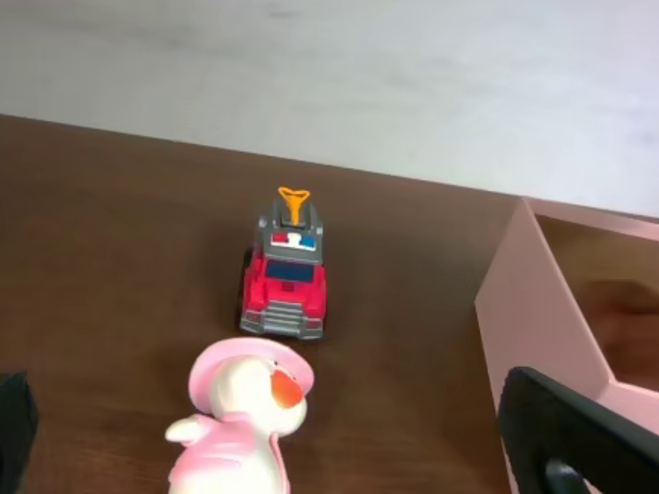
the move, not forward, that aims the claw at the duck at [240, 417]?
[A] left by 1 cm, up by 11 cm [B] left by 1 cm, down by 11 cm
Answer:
[B] left by 1 cm, down by 11 cm
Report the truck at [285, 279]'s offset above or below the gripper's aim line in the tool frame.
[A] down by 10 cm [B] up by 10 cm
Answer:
[A] down by 10 cm
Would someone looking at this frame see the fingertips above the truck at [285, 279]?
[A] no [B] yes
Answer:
[A] no
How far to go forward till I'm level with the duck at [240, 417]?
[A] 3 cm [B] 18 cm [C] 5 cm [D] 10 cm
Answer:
[D] 10 cm
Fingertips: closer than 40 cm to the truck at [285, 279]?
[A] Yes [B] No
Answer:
[A] Yes
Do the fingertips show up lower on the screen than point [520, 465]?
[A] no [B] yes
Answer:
[A] no
